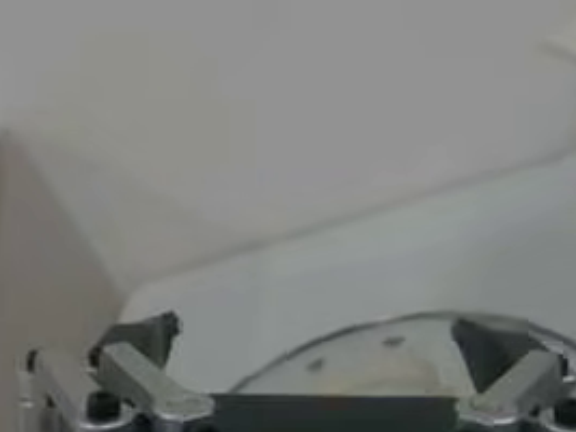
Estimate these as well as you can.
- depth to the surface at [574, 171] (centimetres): 62.1
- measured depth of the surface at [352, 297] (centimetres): 56.8
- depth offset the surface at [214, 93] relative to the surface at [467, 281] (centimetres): 11.0
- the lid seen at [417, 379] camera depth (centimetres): 37.4
